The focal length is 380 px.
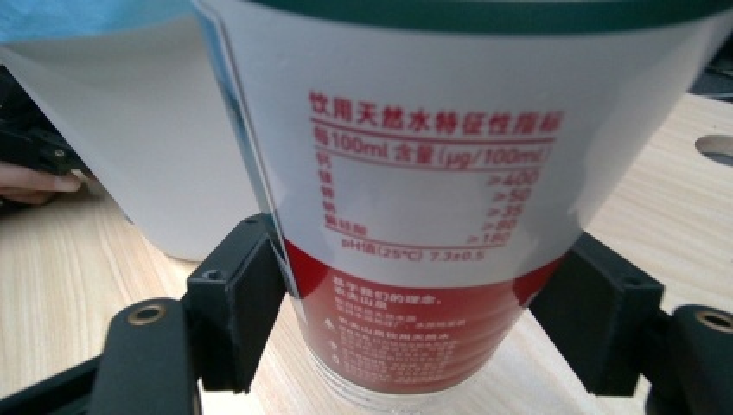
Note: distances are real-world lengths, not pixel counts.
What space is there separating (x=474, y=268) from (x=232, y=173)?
177mm

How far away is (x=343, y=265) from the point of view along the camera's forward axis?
2.33 inches

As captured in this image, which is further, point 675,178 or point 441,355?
point 675,178

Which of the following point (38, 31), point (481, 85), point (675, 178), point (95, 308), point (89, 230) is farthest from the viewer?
point (89, 230)

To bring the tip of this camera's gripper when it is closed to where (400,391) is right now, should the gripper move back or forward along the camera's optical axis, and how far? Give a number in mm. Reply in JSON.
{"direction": "back", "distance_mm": 28}

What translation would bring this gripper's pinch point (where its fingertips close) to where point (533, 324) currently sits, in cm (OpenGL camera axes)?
(8.5, -5.9, -9.8)

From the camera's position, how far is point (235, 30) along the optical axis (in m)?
0.04

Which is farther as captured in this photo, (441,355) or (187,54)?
(187,54)

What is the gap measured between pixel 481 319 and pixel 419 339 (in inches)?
0.47

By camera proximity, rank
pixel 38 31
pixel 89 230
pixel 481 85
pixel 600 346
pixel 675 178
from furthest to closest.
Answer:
pixel 89 230 > pixel 675 178 > pixel 38 31 > pixel 600 346 > pixel 481 85

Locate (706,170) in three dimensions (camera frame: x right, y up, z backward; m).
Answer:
(0.265, 0.029, -0.290)

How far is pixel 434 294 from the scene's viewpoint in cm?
6.0

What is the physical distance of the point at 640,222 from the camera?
0.26 metres

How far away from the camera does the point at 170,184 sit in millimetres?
212

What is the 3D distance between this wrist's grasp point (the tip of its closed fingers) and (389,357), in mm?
45

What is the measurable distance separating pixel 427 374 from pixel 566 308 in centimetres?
3.4

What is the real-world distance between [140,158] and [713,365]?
228 mm

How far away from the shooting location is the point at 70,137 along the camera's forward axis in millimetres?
198

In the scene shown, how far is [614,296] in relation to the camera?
0.226 feet

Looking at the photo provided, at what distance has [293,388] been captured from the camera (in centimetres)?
19.8

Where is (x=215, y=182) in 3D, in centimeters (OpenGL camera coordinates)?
(-8.4, 1.4, -21.1)

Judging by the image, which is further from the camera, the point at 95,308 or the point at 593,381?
the point at 95,308

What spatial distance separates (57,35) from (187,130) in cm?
6.0

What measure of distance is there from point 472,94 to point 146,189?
227 millimetres

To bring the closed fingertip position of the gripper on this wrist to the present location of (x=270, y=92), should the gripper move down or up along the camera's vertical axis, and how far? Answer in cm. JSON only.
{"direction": "up", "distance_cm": 2.0}

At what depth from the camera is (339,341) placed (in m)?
0.08

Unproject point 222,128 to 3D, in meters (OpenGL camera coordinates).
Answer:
(-0.071, 0.039, -0.186)
